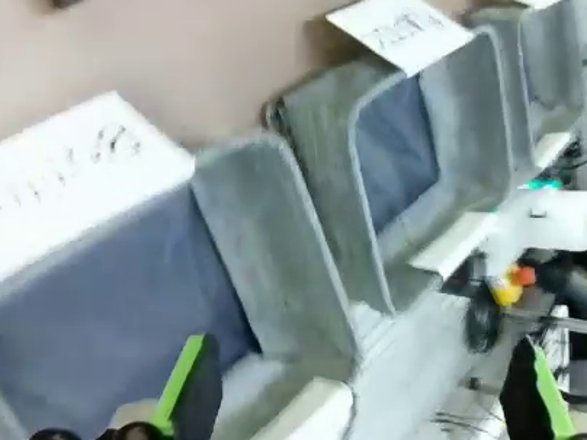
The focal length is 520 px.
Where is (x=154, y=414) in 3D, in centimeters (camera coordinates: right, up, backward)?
(-3.0, -4.1, -10.4)

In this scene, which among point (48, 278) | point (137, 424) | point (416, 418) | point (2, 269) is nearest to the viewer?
point (137, 424)

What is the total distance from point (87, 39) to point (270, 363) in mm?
290

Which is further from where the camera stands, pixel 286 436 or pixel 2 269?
pixel 286 436

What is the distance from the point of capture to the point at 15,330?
0.31m

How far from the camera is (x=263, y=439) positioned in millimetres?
357

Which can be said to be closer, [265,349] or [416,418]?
[265,349]

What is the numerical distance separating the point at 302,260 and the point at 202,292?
9.2 cm

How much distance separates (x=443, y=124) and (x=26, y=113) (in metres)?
0.45

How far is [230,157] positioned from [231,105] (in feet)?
0.27

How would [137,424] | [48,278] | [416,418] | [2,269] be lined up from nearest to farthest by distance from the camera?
[137,424]
[2,269]
[48,278]
[416,418]

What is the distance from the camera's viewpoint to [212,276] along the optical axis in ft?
1.37

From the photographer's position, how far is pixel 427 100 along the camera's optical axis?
0.59 m

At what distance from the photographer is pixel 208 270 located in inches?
16.34

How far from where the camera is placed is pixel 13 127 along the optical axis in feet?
1.02

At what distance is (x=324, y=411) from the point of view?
0.36 metres

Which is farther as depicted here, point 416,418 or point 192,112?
point 416,418

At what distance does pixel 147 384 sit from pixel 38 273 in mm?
119

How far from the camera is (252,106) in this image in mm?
447

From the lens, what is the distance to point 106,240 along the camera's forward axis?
1.174ft

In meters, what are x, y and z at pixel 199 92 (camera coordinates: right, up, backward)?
(-0.076, 0.103, -0.411)

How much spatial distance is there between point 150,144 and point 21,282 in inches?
4.98

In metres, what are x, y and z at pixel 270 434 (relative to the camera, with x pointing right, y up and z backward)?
(-0.018, -0.155, -0.357)
